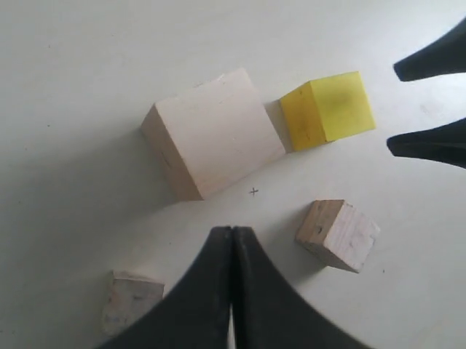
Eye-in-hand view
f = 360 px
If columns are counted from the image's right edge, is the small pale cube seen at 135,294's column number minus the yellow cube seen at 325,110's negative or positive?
positive

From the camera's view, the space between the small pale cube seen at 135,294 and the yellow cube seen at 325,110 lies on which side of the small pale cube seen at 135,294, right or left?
right

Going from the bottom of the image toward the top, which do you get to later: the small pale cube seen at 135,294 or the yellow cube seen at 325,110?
the yellow cube

